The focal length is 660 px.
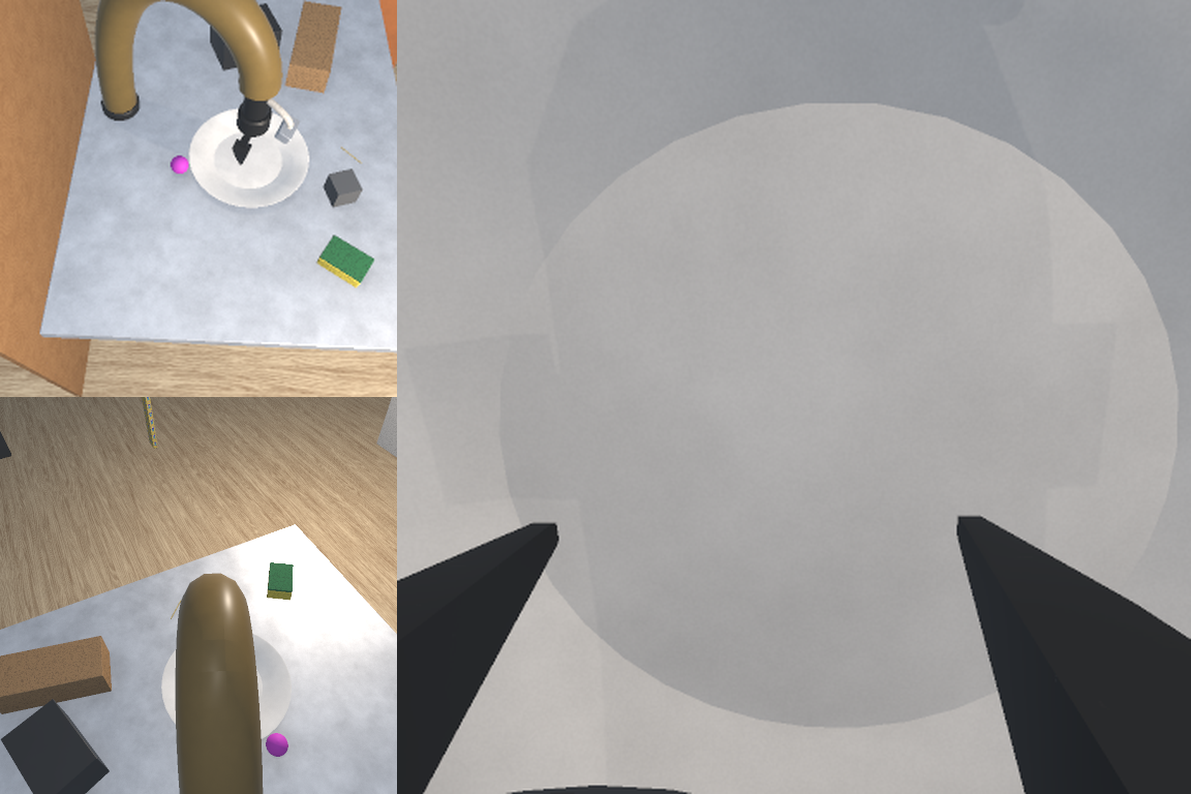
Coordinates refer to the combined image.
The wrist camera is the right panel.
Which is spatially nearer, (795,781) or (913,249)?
(913,249)

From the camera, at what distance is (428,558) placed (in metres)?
0.153

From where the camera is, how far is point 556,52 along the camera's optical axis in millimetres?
116

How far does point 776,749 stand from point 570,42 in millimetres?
168

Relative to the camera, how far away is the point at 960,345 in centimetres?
13.6

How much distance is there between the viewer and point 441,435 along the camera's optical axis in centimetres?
14.6

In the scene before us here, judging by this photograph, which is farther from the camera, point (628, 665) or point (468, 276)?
point (628, 665)

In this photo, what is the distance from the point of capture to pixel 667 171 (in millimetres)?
128

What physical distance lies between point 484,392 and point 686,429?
0.044 meters

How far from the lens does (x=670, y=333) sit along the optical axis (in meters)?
0.139

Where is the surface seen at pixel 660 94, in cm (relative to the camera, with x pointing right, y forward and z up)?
(-2.4, 12.1, 5.5)

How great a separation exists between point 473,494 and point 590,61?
95mm

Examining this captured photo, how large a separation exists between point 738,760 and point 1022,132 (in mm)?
164

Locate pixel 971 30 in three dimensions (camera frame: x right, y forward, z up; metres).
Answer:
(0.031, 0.113, 0.064)

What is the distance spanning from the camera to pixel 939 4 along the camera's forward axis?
112 mm

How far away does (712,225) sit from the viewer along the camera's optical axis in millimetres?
131

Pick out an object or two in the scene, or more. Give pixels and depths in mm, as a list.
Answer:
- plate (819, 331): 137 mm
